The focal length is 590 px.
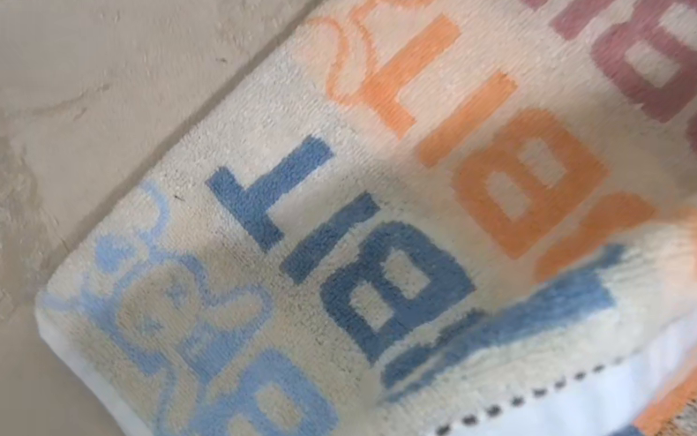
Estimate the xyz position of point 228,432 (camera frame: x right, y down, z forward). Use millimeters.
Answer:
(-44, 71, 201)

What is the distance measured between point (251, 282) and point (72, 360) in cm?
7.4

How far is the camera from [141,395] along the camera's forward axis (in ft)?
0.670

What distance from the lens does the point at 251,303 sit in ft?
0.697

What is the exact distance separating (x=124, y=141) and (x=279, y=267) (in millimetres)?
79

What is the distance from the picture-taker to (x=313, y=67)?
0.234 m

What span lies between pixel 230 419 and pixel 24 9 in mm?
185

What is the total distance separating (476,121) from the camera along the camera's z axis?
0.228 metres

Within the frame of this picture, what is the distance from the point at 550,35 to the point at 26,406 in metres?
0.233

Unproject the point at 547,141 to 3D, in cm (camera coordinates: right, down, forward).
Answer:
(6.6, -2.4, 22.6)

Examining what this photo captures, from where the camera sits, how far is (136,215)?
0.220 metres

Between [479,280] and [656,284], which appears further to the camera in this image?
[479,280]

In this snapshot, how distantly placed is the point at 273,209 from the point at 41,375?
10.7 cm

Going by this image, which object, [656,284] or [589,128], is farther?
[589,128]

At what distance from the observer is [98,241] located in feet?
0.714

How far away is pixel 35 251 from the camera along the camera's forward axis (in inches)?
8.56

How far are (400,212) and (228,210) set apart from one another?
0.063 metres

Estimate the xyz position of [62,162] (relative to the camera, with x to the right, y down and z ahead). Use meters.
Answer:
(-0.117, -0.021, 0.226)

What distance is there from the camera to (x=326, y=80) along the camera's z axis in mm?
233

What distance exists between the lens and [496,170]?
22.4cm
